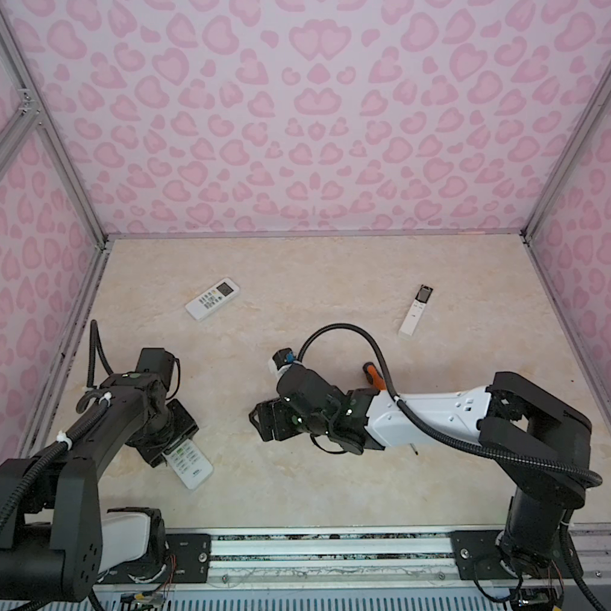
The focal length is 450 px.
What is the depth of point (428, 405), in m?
0.559
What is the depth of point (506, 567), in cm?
72.7
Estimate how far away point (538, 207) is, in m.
1.204
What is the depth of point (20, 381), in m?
0.929
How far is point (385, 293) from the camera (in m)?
1.109
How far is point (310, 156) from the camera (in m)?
1.082
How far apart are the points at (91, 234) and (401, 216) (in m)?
0.838
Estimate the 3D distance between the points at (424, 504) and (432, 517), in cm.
2.5
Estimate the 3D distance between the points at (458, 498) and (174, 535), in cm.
50.5
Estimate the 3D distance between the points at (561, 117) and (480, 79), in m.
0.228
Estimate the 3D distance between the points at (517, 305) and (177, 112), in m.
0.909
